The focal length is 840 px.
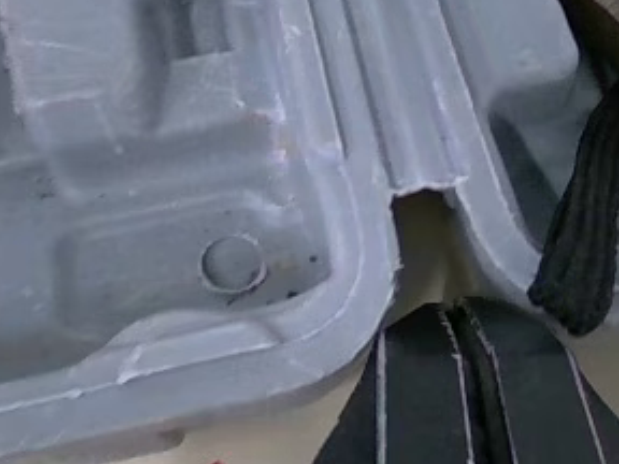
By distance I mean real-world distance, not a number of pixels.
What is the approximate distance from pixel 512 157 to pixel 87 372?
0.055 m

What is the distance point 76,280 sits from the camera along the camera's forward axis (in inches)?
3.96

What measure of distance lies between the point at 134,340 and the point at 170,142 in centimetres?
2.6

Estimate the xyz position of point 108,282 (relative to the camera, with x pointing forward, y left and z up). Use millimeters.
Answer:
(101, 23, -6)

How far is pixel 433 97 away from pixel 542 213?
0.020 m

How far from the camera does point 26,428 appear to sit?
0.082 m

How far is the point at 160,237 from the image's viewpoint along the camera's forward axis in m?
0.102

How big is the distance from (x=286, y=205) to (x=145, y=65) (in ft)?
0.079

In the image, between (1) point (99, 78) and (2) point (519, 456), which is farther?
(1) point (99, 78)

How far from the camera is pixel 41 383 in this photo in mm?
85

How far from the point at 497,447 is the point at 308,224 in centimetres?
3.9

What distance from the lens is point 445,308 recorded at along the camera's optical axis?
0.097m

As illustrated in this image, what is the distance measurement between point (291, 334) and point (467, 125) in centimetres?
3.1

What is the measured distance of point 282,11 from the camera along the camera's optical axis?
0.342ft

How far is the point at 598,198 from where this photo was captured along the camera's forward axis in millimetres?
93

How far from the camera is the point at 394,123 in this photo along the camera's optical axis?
0.095 metres

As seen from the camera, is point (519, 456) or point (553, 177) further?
point (553, 177)

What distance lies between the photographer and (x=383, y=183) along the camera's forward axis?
9.2 cm

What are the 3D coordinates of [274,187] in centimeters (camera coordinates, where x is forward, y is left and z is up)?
(10.3, 0.4, 0.5)

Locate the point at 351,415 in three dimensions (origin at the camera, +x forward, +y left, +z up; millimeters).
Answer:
(77, -4, -17)
